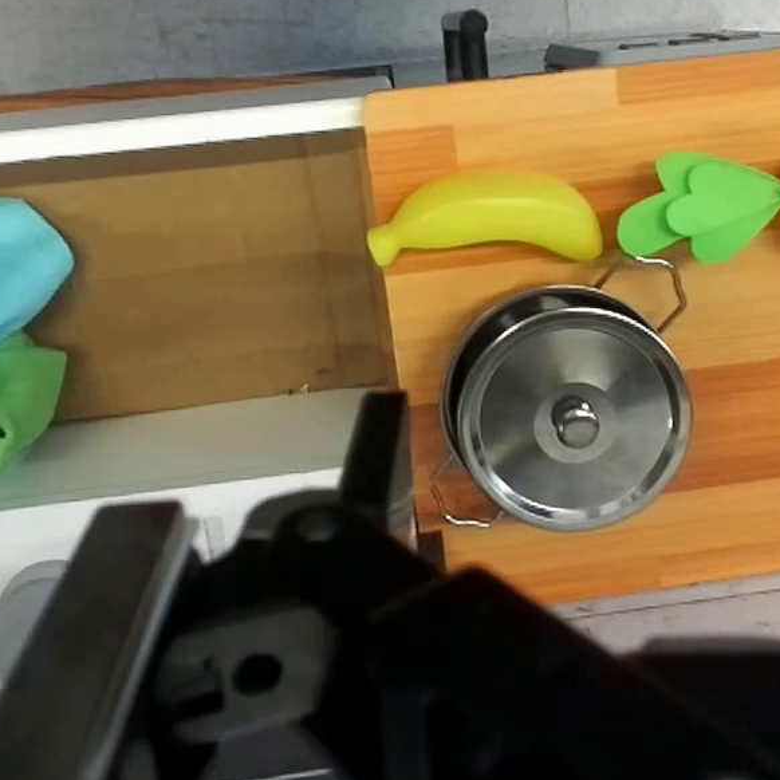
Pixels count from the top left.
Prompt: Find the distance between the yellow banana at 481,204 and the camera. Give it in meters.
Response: 0.394 meters

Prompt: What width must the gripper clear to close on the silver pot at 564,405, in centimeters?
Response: 10.4 centimeters

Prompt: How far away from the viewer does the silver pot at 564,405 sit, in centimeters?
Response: 40.8 centimeters

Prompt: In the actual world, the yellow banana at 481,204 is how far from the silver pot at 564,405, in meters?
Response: 0.090 meters

